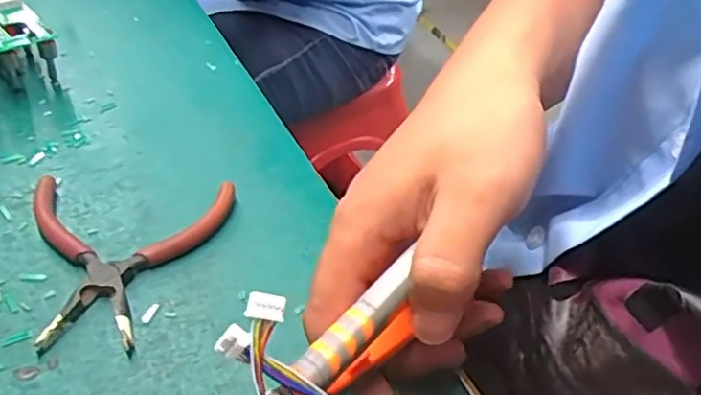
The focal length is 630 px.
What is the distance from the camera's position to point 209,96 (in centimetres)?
44.0

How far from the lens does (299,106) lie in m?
0.799

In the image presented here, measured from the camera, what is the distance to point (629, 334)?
0.233 meters

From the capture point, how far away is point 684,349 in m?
0.224

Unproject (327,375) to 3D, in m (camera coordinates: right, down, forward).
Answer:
(-0.008, 0.060, 0.211)

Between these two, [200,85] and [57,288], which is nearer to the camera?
[57,288]

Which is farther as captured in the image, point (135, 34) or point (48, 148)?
point (135, 34)

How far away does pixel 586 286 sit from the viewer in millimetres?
258

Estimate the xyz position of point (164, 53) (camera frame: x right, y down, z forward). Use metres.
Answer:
(-0.143, -0.111, 0.484)

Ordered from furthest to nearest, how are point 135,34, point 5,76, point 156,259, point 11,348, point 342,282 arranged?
point 135,34, point 5,76, point 156,259, point 11,348, point 342,282

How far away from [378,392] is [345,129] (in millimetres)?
702

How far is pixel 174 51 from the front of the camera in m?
0.485

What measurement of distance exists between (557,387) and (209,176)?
8.87 inches

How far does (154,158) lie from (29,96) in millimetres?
119

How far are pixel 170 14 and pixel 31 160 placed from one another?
212mm

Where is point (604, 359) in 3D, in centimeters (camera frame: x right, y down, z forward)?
(9.6, 6.1, 23.7)

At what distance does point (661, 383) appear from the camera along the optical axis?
0.229 metres

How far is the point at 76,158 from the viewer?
37.9 cm

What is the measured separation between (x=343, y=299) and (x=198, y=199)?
14.6 centimetres

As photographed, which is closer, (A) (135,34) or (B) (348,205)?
(B) (348,205)

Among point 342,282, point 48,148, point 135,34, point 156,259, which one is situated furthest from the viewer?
point 135,34

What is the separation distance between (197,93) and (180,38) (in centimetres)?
8.6

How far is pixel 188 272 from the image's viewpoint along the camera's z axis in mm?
315
